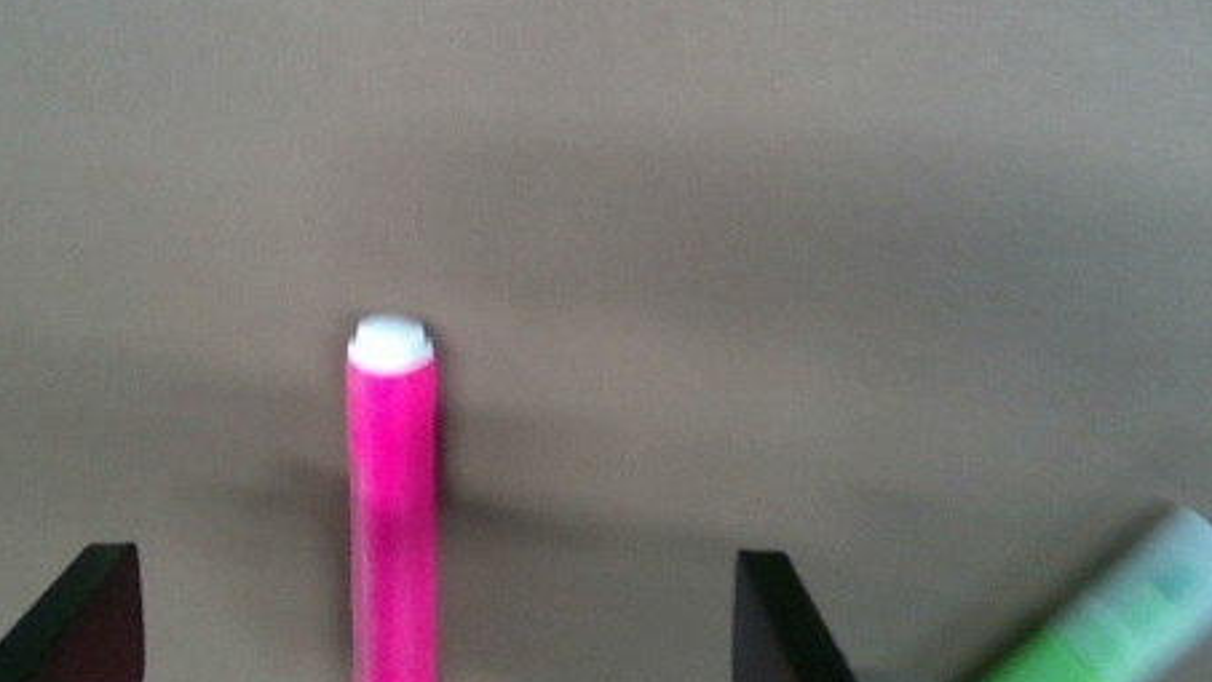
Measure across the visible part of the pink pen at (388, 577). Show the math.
Physical size ≈ 1.6 cm
Edges: (351, 577), (437, 577)
Size in the image = 437 − 351 = 86 px
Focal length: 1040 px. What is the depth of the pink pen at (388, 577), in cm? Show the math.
Depth = focal length × physical size / size in the image = 1040 × 1.6 / 86 = 19.3 cm
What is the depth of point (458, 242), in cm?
18.7
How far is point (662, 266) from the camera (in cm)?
18.6
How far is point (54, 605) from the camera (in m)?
0.13
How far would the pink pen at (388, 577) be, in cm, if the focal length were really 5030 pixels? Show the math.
Depth = focal length × physical size / size in the image = 5030 × 1.6 / 86 = 93.6 cm
